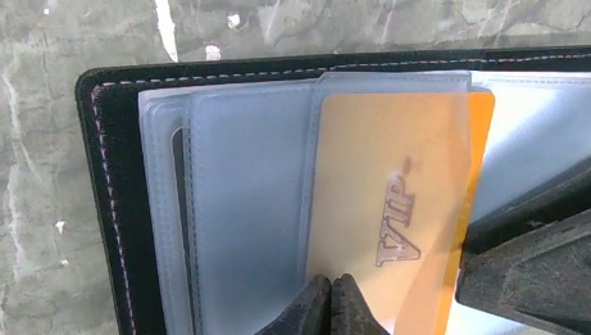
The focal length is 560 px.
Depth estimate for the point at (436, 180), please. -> 154 millimeters.
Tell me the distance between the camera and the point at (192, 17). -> It's roughly 127 millimeters from the lens.
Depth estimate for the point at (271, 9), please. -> Close to 132 millimeters.
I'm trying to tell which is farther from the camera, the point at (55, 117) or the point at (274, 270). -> The point at (274, 270) is more distant.
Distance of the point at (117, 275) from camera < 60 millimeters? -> No
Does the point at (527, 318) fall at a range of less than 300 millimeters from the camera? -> Yes
